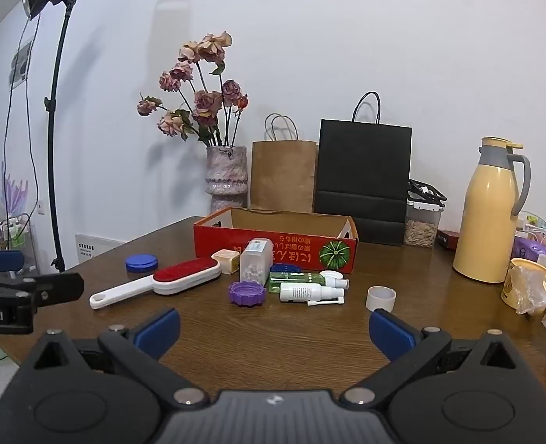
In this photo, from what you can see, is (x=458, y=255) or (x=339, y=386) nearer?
(x=339, y=386)

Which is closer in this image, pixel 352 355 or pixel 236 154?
pixel 352 355

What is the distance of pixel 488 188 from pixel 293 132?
591mm

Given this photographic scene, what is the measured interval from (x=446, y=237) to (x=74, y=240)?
164.2 cm

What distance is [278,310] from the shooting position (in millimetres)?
400

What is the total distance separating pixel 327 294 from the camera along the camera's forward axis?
0.419 m

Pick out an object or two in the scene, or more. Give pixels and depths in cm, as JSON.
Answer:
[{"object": "white cap", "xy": [380, 298], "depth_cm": 39.0}, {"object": "red cardboard box", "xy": [275, 239], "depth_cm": 55.1}, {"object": "white spray bottle", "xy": [310, 292], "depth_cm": 41.5}, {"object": "blue lid", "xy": [141, 262], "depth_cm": 50.9}, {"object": "purple lid", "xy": [247, 293], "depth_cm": 40.2}, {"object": "red-and-white lint brush", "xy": [158, 282], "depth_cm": 41.2}]

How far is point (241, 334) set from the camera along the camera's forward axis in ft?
1.113

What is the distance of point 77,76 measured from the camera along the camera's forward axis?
1.080m

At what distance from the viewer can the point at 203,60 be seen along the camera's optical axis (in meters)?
0.907

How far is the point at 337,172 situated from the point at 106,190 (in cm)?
98.8

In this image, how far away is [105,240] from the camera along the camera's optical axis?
46.85 inches

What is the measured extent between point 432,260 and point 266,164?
54.3 cm

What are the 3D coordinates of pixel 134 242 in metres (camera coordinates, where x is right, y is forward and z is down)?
(-0.354, 0.682, 0.049)

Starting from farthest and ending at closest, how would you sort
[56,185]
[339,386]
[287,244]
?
[56,185]
[287,244]
[339,386]

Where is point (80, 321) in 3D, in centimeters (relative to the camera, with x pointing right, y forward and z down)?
(-27.2, 32.4, 13.5)

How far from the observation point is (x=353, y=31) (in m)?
0.761

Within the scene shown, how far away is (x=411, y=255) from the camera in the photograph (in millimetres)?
665
